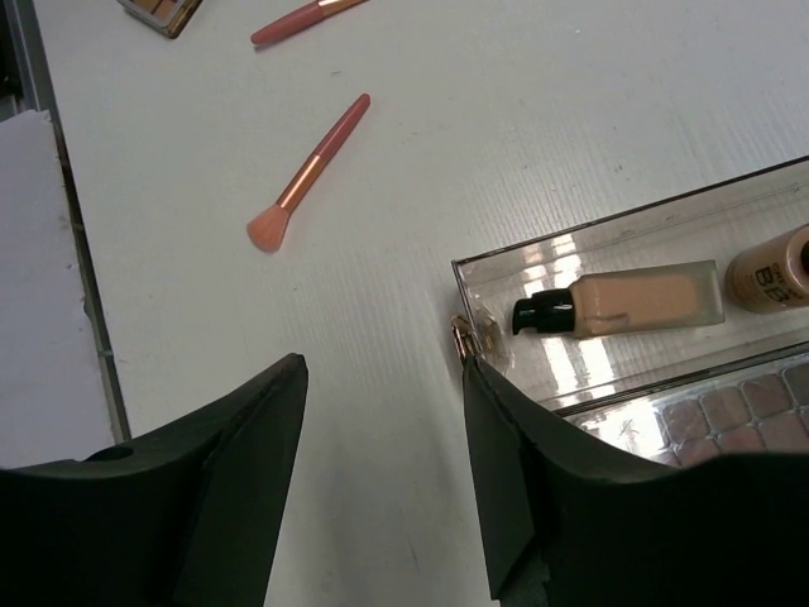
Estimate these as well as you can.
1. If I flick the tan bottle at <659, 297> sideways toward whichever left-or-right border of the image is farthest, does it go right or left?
left
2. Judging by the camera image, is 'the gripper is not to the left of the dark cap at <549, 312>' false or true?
false
